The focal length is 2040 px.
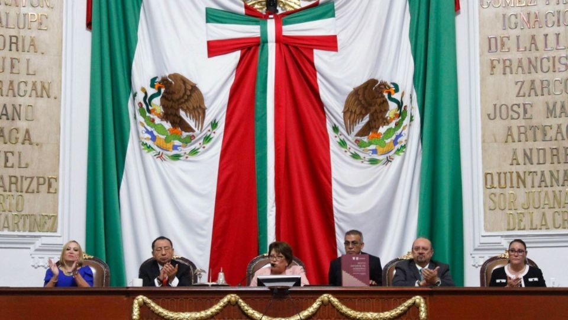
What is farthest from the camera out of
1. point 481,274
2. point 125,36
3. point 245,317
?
point 125,36

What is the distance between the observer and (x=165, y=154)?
22.0m

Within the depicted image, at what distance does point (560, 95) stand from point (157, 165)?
4.34 meters

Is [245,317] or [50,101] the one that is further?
[50,101]

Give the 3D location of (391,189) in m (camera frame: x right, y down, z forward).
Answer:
(1.15, 0.31, 21.66)

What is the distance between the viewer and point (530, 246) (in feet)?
68.5

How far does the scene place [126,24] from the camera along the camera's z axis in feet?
72.3

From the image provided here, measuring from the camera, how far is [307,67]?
72.5ft

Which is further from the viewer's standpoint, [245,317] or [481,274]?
[481,274]

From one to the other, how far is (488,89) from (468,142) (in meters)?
0.60

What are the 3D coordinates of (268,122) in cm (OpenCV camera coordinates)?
(-16, -40, 2197)

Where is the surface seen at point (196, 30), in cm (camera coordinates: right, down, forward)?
(-95, -141, 2223)

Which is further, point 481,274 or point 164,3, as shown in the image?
point 164,3

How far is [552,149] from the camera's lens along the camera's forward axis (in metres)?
21.2

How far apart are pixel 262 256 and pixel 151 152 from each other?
310 centimetres

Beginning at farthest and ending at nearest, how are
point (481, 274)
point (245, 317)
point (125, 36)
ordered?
point (125, 36), point (481, 274), point (245, 317)

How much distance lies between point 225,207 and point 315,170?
1.05 meters

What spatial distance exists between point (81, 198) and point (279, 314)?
22.5 ft

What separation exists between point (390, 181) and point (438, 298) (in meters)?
6.76

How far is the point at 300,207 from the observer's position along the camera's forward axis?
21.5 meters

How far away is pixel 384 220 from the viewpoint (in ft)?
70.7

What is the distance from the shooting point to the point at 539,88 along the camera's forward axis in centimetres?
2142

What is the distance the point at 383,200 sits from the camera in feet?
70.9
